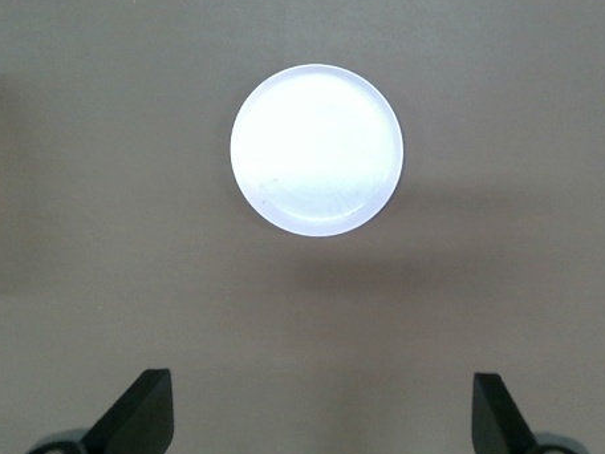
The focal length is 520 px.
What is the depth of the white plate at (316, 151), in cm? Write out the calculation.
Actual size ≈ 18.5 cm
Opposite edges: (255, 89), (378, 212)
Size in the image = √((378 - 255)² + (212 - 89)²) = 174 px
Distance from the camera = focal length · actual size / size in the image = 520 · 18.5 / 174 = 55.3 cm
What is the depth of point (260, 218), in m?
0.582
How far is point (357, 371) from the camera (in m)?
0.619
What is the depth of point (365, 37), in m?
0.542
